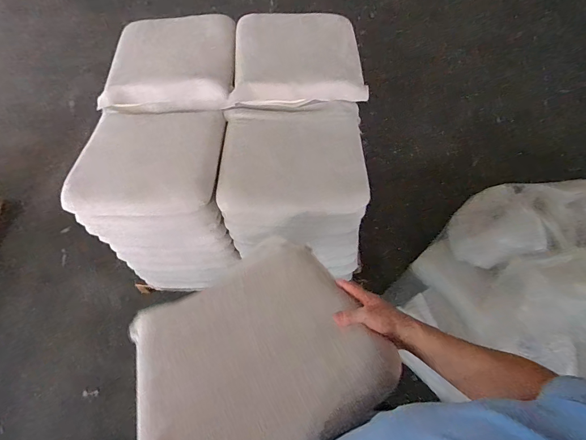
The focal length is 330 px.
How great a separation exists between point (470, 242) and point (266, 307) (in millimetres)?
1045

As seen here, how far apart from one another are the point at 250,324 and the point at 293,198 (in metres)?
0.400

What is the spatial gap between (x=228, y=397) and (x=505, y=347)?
3.117 feet

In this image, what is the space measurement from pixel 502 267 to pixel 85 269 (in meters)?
1.906

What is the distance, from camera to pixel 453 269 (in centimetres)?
139.9

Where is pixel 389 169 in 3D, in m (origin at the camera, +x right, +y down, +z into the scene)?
(0.459, -0.242, 1.596)

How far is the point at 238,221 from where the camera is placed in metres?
0.999

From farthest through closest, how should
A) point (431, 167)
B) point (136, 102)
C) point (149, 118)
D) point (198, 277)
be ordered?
point (431, 167)
point (198, 277)
point (136, 102)
point (149, 118)

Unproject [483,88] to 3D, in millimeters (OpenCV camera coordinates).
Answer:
(782, -542, 1374)

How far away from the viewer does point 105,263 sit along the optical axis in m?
1.696

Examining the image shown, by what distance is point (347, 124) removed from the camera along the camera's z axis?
3.392 feet

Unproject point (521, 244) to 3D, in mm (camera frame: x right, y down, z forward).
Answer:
(858, 90, 1254)

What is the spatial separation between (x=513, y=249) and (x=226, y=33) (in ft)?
4.389

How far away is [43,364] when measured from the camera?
150.6 centimetres

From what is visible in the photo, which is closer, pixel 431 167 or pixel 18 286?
pixel 431 167

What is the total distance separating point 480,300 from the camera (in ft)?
4.290

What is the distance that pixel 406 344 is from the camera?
54.8cm

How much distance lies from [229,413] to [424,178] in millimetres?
1355

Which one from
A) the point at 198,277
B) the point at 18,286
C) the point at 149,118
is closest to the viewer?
the point at 149,118

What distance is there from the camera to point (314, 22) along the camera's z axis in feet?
3.823

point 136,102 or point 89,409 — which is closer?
point 136,102

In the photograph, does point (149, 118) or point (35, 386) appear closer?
point (149, 118)

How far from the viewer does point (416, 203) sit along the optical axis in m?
1.534
